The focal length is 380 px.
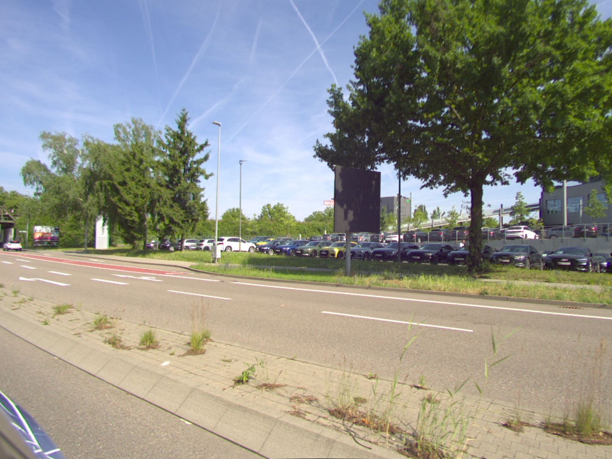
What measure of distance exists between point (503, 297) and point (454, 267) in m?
8.53

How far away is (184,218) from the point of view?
1395 inches

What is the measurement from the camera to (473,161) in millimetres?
16782

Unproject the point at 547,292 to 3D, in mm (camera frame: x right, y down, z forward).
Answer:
(7105, 1792, 10885)

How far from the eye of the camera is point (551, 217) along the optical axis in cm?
7734

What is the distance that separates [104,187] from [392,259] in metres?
35.1

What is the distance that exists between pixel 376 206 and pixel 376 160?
9.36 ft

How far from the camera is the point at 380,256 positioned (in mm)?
25027

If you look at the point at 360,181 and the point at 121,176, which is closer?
the point at 360,181

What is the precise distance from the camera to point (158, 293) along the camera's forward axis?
11511 mm

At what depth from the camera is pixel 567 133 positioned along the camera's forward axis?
1284 cm

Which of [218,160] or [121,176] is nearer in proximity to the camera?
[218,160]

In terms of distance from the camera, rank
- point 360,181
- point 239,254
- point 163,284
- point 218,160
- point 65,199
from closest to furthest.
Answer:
point 163,284
point 360,181
point 218,160
point 239,254
point 65,199

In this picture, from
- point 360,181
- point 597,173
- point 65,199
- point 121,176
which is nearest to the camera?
point 360,181

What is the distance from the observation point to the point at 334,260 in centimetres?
2599

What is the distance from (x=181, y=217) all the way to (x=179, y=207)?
3.26 feet

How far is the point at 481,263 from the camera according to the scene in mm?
17799

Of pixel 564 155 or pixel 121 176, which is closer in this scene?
pixel 564 155

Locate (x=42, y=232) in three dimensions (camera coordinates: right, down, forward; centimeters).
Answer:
(-4709, 48, 7065)

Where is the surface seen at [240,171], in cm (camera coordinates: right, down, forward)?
(-594, -516, 3524)

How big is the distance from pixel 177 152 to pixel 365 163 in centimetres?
2414

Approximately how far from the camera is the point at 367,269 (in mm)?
20987

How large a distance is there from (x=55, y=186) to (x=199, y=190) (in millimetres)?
38113
